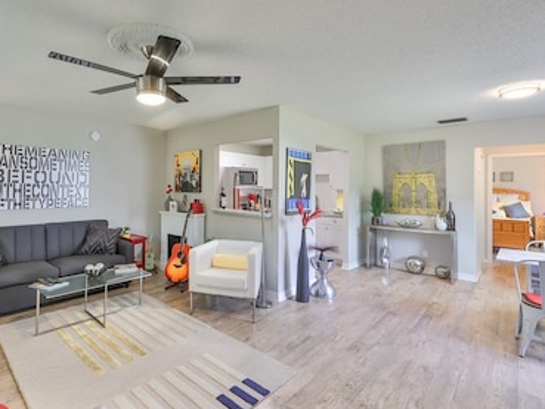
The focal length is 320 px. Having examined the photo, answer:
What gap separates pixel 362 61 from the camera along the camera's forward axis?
263 cm

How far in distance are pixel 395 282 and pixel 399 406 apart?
303 centimetres

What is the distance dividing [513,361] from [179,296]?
3258 millimetres

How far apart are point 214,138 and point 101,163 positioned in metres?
1.81

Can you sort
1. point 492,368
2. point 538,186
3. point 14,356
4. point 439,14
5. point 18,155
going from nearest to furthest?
point 439,14, point 14,356, point 492,368, point 18,155, point 538,186

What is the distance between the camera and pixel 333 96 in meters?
3.62

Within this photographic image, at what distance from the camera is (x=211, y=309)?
3634mm

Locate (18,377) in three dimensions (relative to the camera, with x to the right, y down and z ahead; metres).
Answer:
(-1.84, 1.23, 2.10)

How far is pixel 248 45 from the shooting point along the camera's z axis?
2.22 metres

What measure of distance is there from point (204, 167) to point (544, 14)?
388cm

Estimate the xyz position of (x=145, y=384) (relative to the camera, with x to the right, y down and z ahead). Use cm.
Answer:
(-92, 125, 220)

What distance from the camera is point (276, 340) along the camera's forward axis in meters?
3.05

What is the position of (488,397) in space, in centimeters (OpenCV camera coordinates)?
(138, 127, 251)

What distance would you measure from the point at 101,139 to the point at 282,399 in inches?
165

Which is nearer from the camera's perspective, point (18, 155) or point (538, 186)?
point (18, 155)

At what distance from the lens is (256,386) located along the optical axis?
2332 millimetres

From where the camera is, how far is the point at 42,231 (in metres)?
3.75

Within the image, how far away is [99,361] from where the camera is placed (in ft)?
7.92

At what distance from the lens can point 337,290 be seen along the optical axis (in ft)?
15.3

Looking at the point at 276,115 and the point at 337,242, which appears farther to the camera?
the point at 337,242

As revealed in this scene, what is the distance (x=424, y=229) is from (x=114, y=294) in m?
4.81

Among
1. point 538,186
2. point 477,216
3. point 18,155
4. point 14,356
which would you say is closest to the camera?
point 14,356
